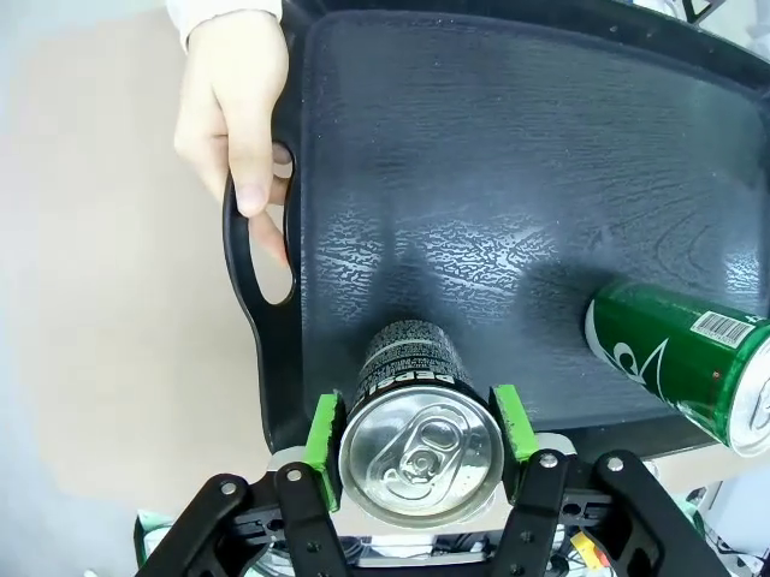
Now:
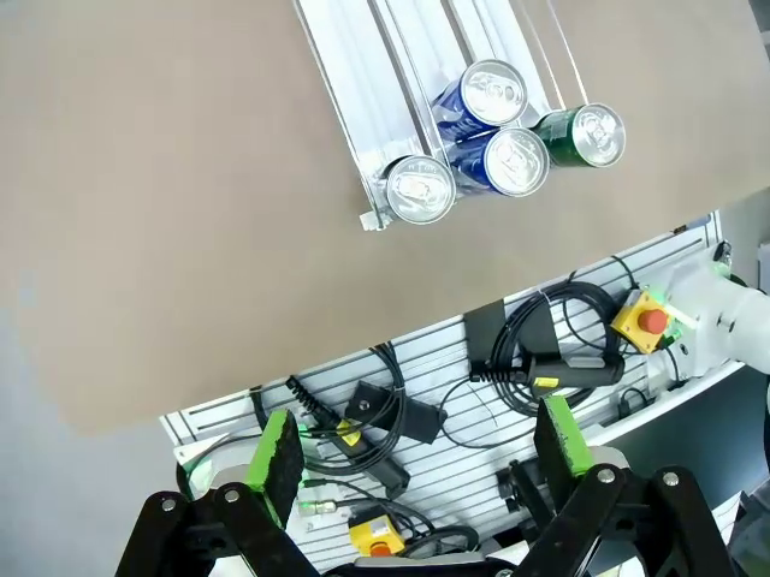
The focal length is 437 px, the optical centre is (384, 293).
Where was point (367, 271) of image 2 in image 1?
hidden
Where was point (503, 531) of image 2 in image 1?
out of view
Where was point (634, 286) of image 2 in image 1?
hidden
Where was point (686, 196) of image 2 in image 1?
[685, 477]
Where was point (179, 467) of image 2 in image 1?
[138, 523]
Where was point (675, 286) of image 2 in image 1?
hidden
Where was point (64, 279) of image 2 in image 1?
[79, 363]
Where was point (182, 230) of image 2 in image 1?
[215, 384]
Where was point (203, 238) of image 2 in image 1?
[234, 401]
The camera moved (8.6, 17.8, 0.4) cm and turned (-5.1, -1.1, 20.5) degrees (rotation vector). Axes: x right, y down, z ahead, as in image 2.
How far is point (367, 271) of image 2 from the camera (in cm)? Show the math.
In image 1: hidden, so can't triangulate
Depth ≈ 45.7 cm
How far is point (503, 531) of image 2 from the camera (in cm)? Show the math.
In image 1: out of view, so can't triangulate
Depth ≈ 76.1 cm
